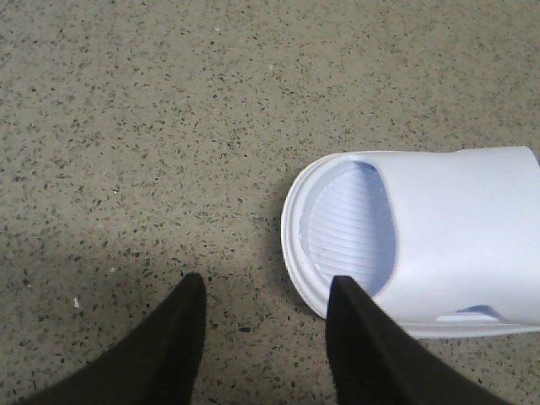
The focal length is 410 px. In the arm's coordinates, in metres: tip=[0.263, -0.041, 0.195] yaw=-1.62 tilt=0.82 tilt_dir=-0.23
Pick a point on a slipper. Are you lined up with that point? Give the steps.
Slipper: at (434, 231)
Going straight down, the gripper lands at: (227, 336)
Offset right in the image ≈ 0.084 m
Offset up in the image ≈ 0.043 m
Image right, in the arm's axes = (cos(yaw), sin(yaw)) = (cos(-1.62), sin(-1.62)) = (-0.049, -0.999)
Image up, in the arm's axes = (-sin(yaw), cos(yaw)) = (0.999, -0.049)
Move = offset right · image right + offset up · image up = 0.084 · (-0.049, -0.999) + 0.043 · (0.999, -0.049) = (0.039, -0.086) m
Target = tip + move = (0.263, -0.041) + (0.039, -0.086) = (0.302, -0.127) m
Distance to move = √(0.039² + (-0.086)²) = 0.094 m
Lined up (within 0.02 m)? 0.094 ≥ 0.02, so no
